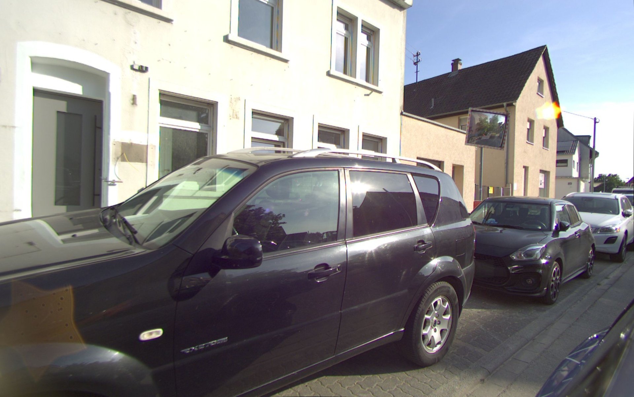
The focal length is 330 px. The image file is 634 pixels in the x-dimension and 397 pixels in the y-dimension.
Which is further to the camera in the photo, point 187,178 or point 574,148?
point 574,148

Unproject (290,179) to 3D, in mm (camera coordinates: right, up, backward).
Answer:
(-136, 90, -2019)

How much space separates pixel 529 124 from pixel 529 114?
52 centimetres

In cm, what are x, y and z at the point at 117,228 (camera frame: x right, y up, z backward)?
(-115, -19, -193)

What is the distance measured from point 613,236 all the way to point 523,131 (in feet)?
39.0

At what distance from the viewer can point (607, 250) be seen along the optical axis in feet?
26.0

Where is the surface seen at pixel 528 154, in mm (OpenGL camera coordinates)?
(12102, 2194, -18424)

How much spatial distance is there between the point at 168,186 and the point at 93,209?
26.4 inches

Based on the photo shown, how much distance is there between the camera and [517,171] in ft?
57.3

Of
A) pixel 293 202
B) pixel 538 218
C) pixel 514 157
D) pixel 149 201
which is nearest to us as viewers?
pixel 293 202

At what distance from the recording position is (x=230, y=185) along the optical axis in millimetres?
1858

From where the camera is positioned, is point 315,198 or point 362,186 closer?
point 315,198

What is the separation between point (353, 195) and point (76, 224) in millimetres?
1710

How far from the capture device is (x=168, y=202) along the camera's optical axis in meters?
1.97

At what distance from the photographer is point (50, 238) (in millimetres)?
1690

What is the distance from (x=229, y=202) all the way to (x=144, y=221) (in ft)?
1.82

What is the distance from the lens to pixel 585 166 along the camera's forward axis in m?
37.0

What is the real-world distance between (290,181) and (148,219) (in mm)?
849

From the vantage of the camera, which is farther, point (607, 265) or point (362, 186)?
point (607, 265)

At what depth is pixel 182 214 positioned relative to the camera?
180 centimetres

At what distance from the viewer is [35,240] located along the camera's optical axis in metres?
1.64

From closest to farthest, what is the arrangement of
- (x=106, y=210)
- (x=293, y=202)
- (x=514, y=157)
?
(x=293, y=202) < (x=106, y=210) < (x=514, y=157)

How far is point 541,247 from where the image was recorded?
4479mm
